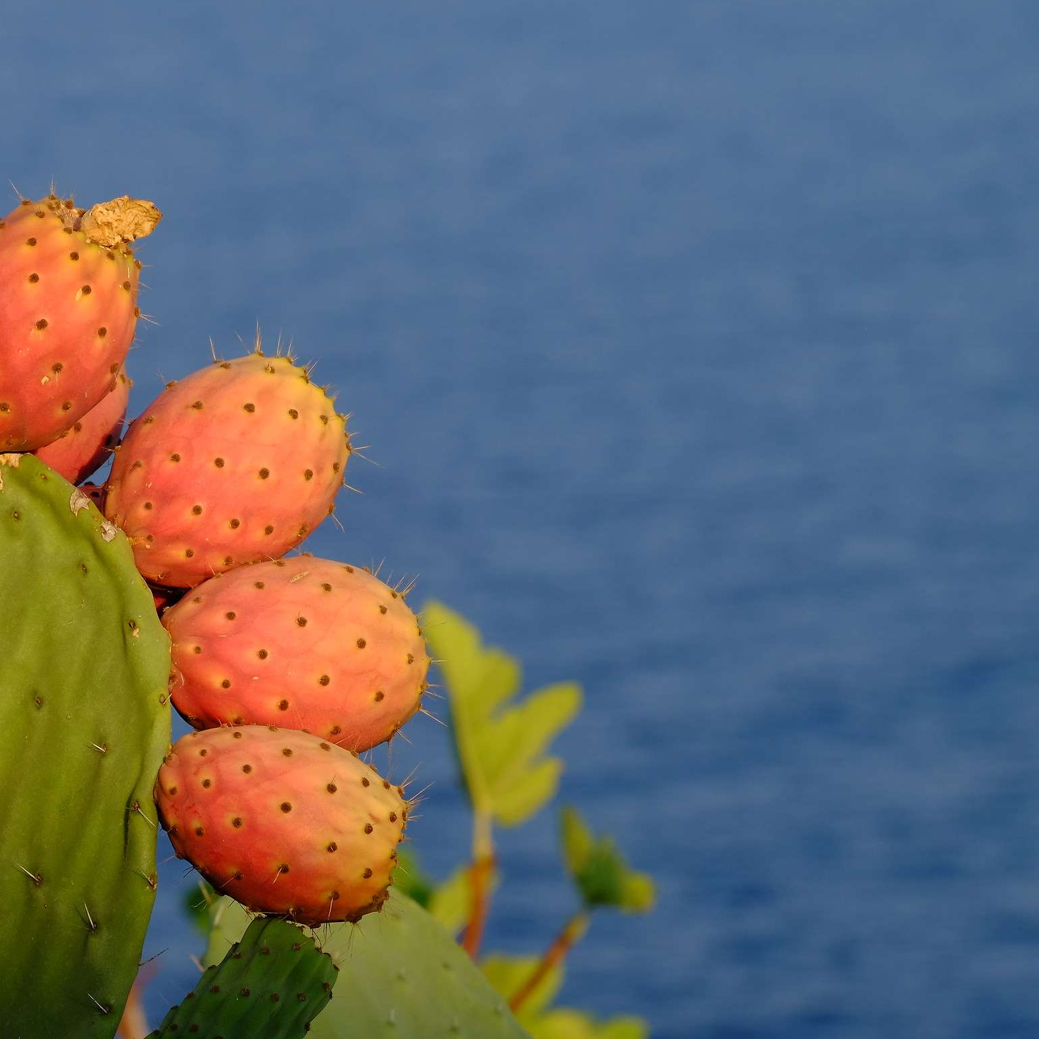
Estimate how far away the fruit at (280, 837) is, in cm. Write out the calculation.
Edges: (158, 812), (407, 812)
Real size ≈ 7.2 cm
Size in the image = 407 - 158 = 249 px
Focal length ≈ 7800 px
Distance = focal length · real size / size in the image = 7800 · 7.2 / 249 = 225.5 cm
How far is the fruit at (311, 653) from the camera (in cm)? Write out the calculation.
Edges: (171, 656), (428, 658)
Real size ≈ 7.4 cm
Size in the image = √((428 - 171)² + (658 - 656)²) = 257 px
Distance = focal length · real size / size in the image = 7800 · 7.4 / 257 = 224.6 cm
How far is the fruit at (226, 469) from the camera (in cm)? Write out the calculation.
Edges: (107, 481), (343, 481)
Real size ≈ 6.8 cm
Size in the image = 343 - 107 = 236 px
Distance = focal length · real size / size in the image = 7800 · 6.8 / 236 = 224.7 cm
